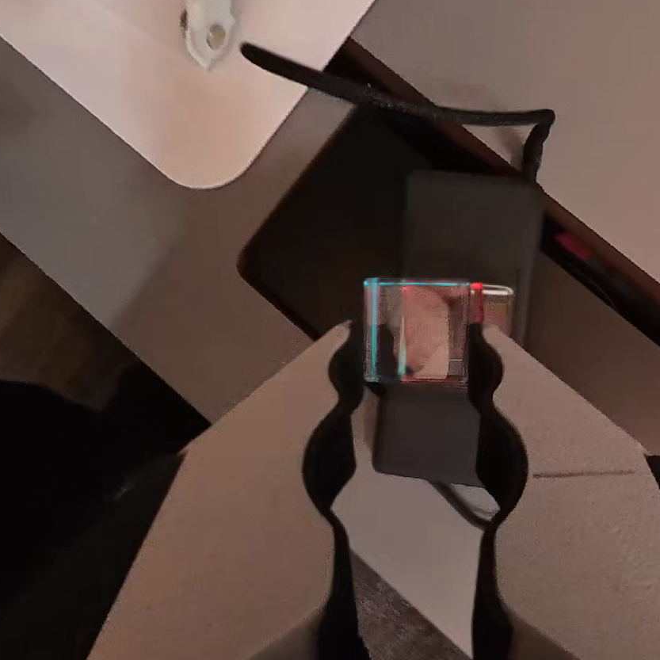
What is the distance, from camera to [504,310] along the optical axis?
224mm

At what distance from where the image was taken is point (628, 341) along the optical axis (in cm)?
26.0

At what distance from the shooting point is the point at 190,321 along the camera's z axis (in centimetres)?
31.8

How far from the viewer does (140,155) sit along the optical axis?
0.33 meters

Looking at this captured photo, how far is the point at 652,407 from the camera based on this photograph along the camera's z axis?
0.26 meters

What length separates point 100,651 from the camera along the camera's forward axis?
0.07m

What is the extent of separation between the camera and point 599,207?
10.56 inches

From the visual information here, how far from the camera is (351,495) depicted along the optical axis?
28.9 cm
